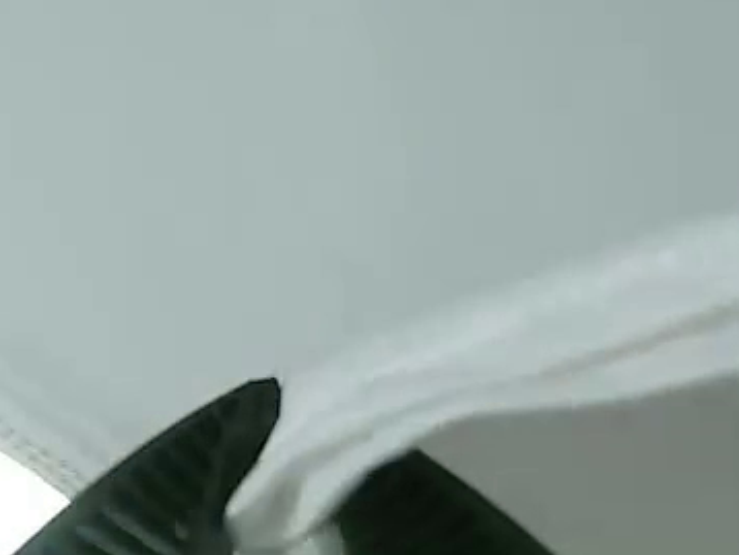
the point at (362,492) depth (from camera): 0.113 metres.
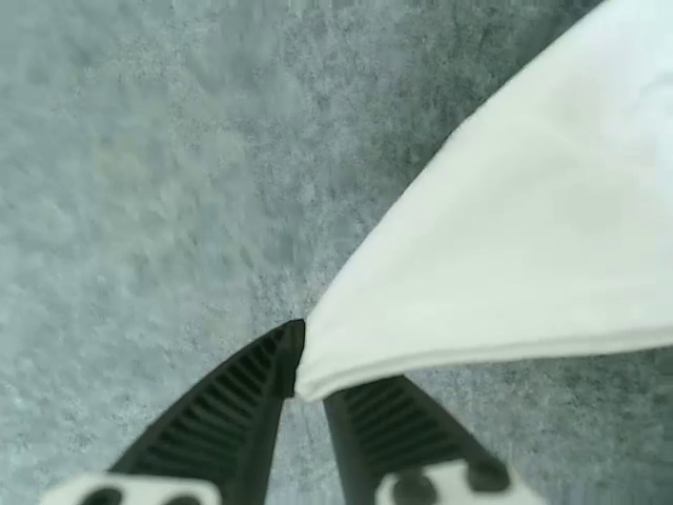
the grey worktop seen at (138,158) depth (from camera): 0.218 metres.
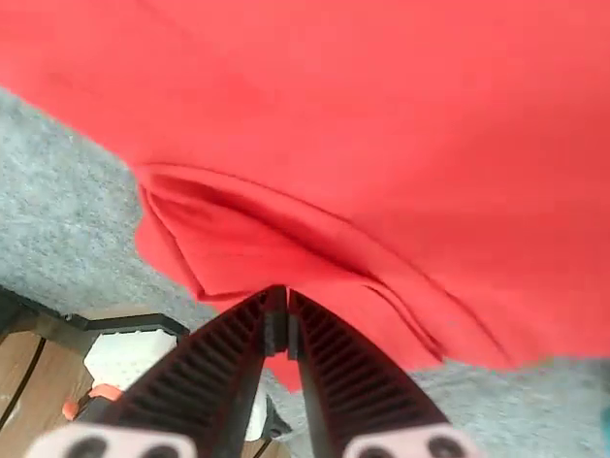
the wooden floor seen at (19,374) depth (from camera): 0.273 metres.
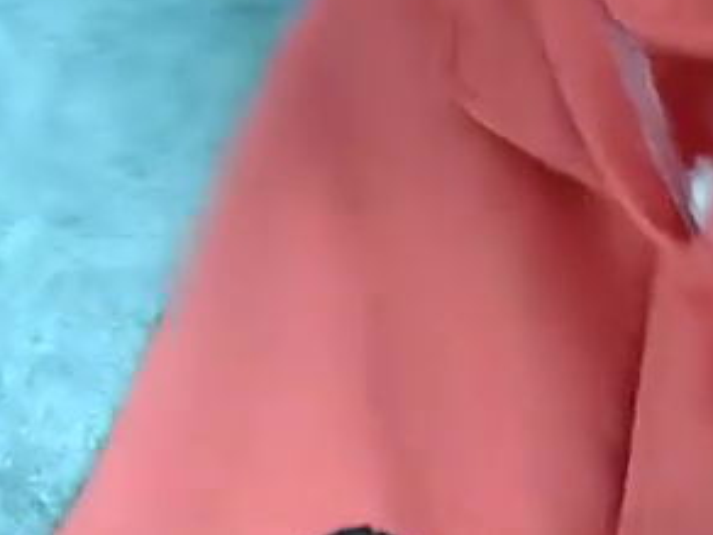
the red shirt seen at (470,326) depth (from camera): 0.201 metres.
